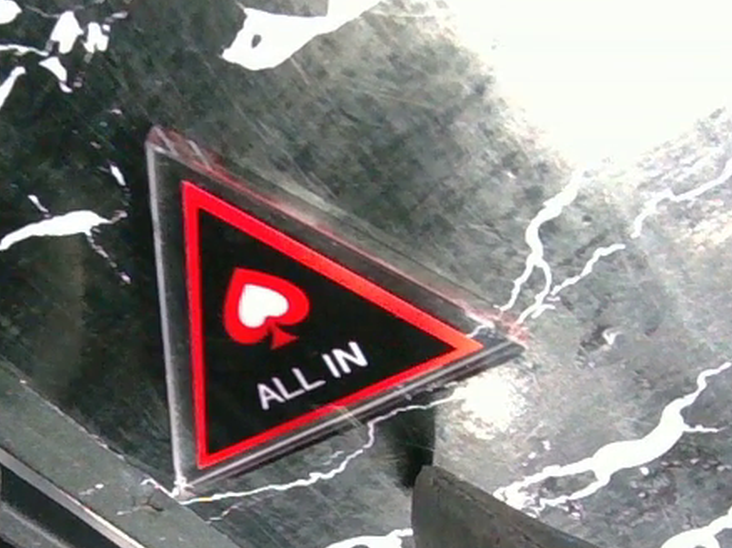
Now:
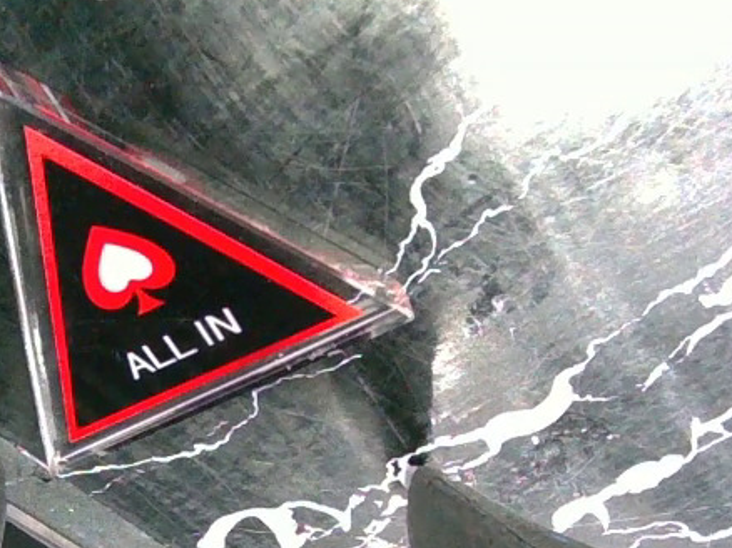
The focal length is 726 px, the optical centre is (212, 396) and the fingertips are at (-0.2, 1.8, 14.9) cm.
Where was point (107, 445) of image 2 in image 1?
[230, 472]
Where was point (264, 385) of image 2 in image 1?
[381, 415]
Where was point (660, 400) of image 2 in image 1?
out of view
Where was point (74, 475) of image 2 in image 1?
[195, 502]
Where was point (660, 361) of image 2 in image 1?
out of view
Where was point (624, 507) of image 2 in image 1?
out of view
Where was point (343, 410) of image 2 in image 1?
[454, 440]
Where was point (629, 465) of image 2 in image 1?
out of view
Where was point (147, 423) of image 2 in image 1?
[270, 451]
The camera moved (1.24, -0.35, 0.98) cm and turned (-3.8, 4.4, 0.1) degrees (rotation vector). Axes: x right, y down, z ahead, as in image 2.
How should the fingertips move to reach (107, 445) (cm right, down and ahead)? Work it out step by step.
Match in image 1: (230, 472)
Lens distortion: small
Without the rotation = (230, 472) rotated by (3.8, -4.4, -0.1) degrees = (174, 424)
Shift in x = 174 - 107 = 67 px
Pixels from centre = 174 - 212 = -38 px
Depth = (focal length * move right - pixels from centre * move ahead) / shift = (726 * 1.24 - (-38) * 0.98) / 67 = (900.24 - (-37.24)) / 67 = 937.48 / 67 = 14.0 cm
Right of the camera = (x - centre x) * depth / focal length = (107 - 212) * 14.0 / 726 = -2.0 cm
Down from the camera = (y - centre y) * depth / focal length = (445 - 396) * 14.0 / 726 = 0.9 cm
From the fingertips = (right, down, depth) - fingertips = (-2.0, 0.9, 14.0) - (-0.2, 1.8, 14.9) = (-1.8, -0.9, -0.9) cm
Is that point where the fingertips would close? maybe
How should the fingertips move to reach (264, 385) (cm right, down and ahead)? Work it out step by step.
Match in image 1: (381, 415)
Lens distortion: small
Without the rotation = (381, 415) rotated by (3.8, -4.4, -0.1) degrees = (323, 367)
Shift in x = 323 - 264 = 59 px
Pixels from centre = 323 - 212 = 111 px
Depth = (focal length * move right - pixels from centre * move ahead) / shift = (726 * 1.24 - 111 * 0.98) / 59 = (900.24 - 108.78) / 59 = 791.46 / 59 = 13.4 cm
Right of the camera = (x - centre x) * depth / focal length = (264 - 212) * 13.4 / 726 = 1.0 cm
Down from the camera = (y - centre y) * depth / focal length = (385 - 396) * 13.4 / 726 = -0.2 cm
From the fingertips = (right, down, depth) - fingertips = (1.0, -0.2, 13.4) - (-0.2, 1.8, 14.9) = (1.2, -2.0, -1.5) cm
Is that point where the fingertips would close? no
